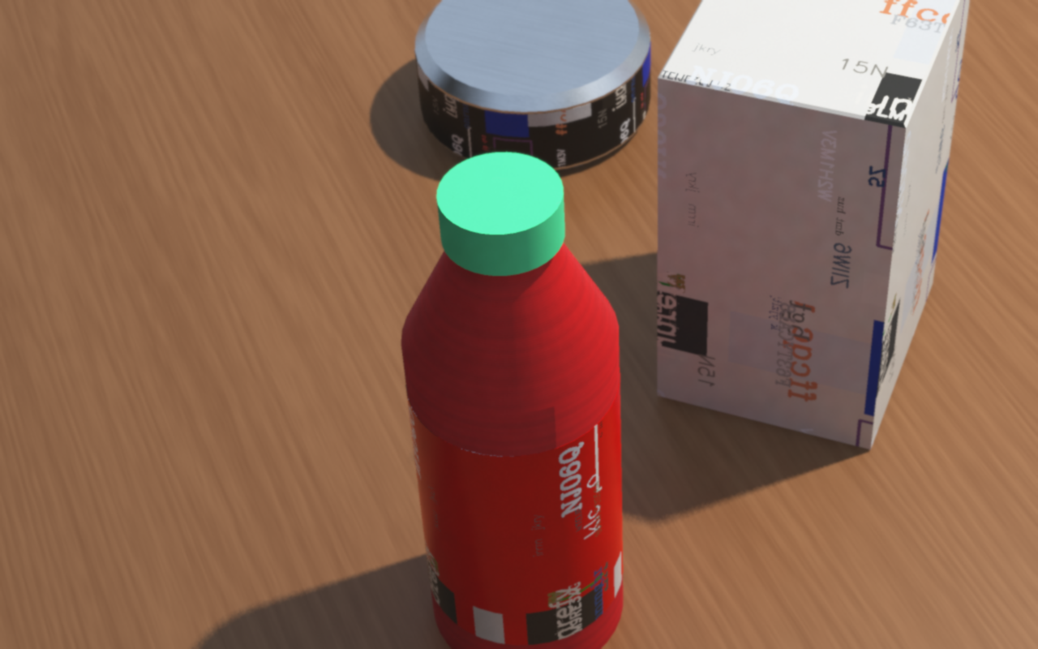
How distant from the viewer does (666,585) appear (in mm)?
586

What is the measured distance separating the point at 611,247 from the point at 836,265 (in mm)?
133

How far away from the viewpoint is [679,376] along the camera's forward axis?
0.629 m

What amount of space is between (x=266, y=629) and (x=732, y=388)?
0.526 feet

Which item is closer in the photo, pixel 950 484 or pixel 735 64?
pixel 735 64

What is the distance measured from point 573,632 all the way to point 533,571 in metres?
0.032

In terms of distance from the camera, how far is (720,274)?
593 millimetres

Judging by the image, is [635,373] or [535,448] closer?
[535,448]

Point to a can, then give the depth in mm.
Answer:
(534, 77), 705 mm

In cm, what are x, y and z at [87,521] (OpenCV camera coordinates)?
(-13.1, 6.0, 61.4)

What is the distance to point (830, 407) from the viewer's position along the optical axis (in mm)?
613

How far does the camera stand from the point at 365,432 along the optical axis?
0.635 m

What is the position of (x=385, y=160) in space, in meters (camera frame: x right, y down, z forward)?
(-0.048, -0.059, 0.732)

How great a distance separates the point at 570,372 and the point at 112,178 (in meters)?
0.295

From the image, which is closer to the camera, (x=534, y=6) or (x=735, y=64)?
(x=735, y=64)

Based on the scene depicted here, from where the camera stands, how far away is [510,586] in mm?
536

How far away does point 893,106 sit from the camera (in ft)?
1.763

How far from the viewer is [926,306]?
0.664m
